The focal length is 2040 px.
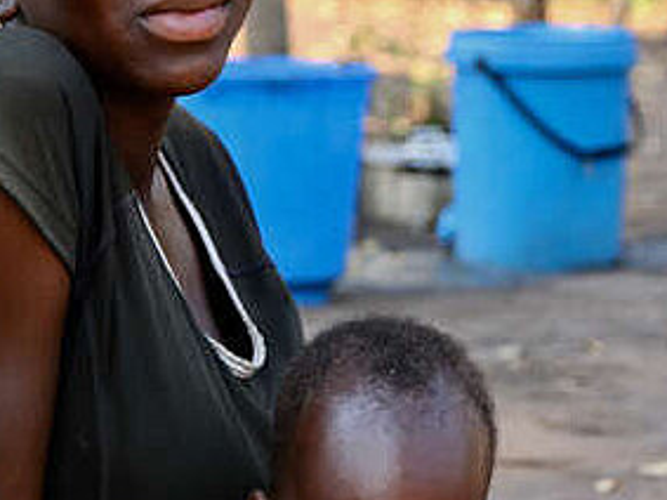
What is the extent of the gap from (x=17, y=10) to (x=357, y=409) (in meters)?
0.49

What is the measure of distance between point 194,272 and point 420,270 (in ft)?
16.3

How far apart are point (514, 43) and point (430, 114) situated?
1.97m

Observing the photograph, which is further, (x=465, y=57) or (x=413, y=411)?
(x=465, y=57)

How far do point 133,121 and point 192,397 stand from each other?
0.90 ft

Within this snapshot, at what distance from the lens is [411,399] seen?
1.83 m

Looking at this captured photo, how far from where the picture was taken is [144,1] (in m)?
1.84

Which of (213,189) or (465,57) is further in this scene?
(465,57)

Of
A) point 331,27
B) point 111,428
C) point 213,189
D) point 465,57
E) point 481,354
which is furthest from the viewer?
point 331,27

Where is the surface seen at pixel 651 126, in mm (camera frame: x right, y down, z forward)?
(1636, -638, 10577)

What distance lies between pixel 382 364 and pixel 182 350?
19 centimetres

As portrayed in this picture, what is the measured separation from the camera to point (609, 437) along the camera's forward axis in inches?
190

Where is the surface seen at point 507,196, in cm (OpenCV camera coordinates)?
(60, -18, 702)

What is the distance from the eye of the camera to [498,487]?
14.4ft

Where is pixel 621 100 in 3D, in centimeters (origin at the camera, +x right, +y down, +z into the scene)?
(100, -52, 716)

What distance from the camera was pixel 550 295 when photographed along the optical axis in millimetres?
6607

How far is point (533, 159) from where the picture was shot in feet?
22.9

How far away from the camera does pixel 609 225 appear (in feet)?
23.6

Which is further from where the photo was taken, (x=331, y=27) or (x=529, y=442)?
(x=331, y=27)

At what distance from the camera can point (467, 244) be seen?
722 centimetres

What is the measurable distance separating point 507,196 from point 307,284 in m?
1.03

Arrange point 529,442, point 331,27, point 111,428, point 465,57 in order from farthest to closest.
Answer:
1. point 331,27
2. point 465,57
3. point 529,442
4. point 111,428

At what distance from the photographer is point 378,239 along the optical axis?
7763 millimetres
